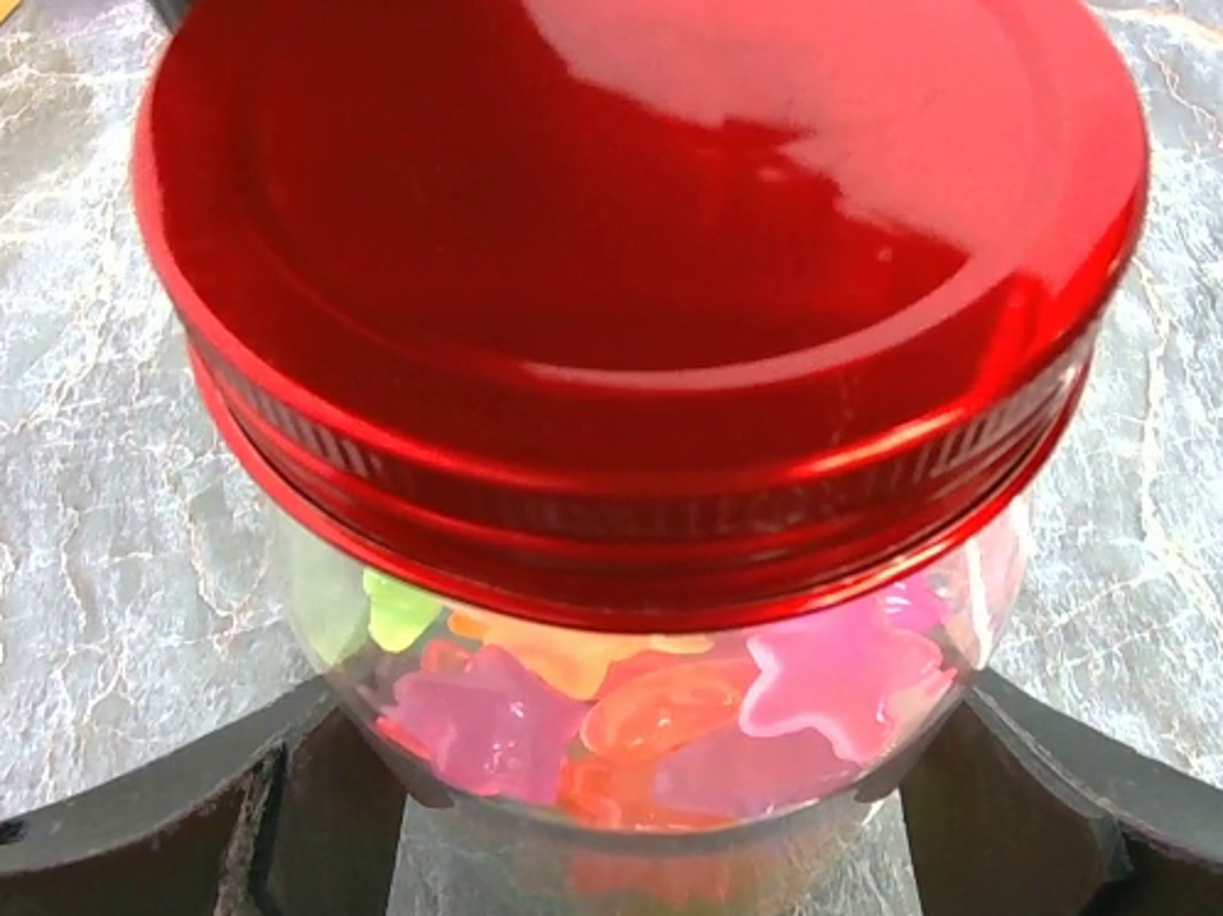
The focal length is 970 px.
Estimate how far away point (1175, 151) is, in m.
0.251
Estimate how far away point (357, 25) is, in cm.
6.1
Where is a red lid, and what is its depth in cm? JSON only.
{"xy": [632, 281], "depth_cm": 5.1}
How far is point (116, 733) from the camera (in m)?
0.178
